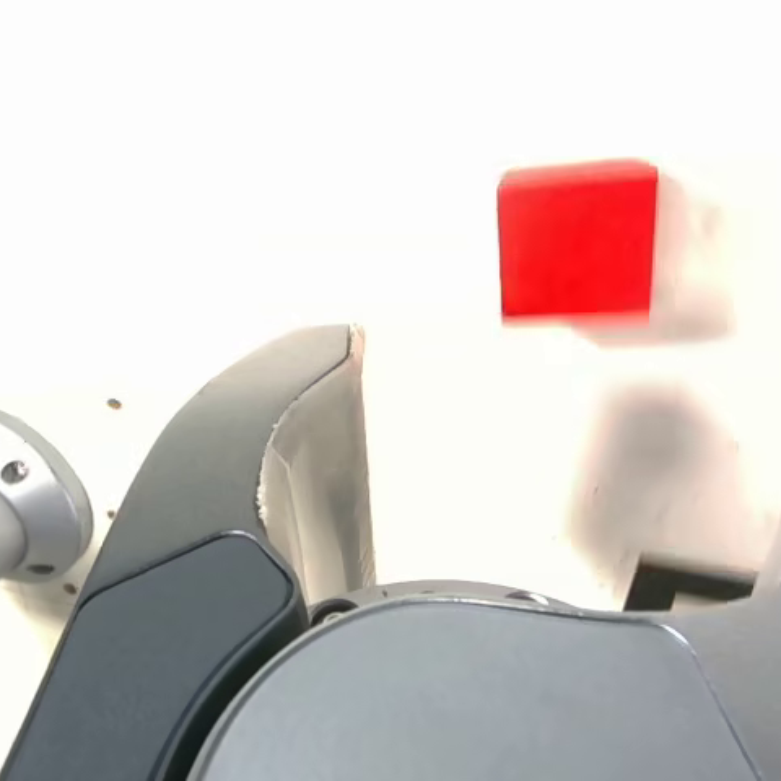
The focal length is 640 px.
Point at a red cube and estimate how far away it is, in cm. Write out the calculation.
Position in the image: (578, 223)
Edges: (500, 240), (653, 238)
Span in the image = sqrt((653 - 500)^2 + (240 - 238)^2) = 153 px
Physical span: about 4.1 cm
Distance from the camera = focal length * physical span / span in the image = 640 * 4.1 / 153 = 17.2 cm
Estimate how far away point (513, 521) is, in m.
0.265
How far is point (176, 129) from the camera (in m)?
0.227
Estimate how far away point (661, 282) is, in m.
0.210
